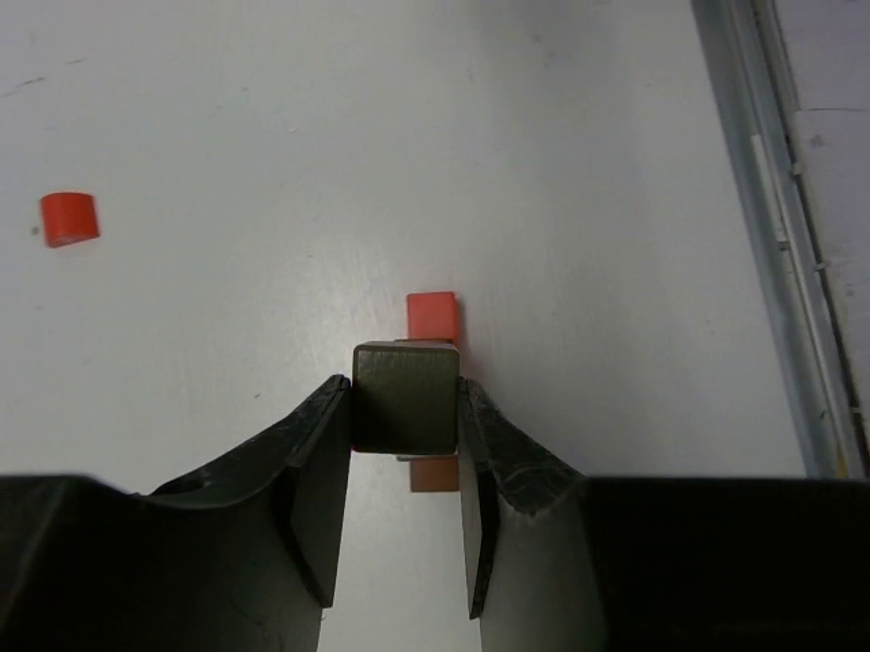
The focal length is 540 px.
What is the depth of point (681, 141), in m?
0.35
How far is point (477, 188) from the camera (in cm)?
35.9
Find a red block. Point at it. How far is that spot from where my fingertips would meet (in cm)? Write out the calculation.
Where the fingertips would meet: pixel (405, 391), depth ≈ 14.9 cm
Red block: pixel (432, 311), depth ≈ 32.5 cm
Ahead = object depth − fingertip depth = 32.5 − 14.9 = 17.6 cm
Right of the fingertips ≈ 1.0 cm
Down from the fingertips ≈ -2.9 cm
Straight-line distance = √(ahead² + right² + down²) = √(17.6² + 1.0² + (-2.9)²) = 17.9 cm
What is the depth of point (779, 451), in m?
0.33
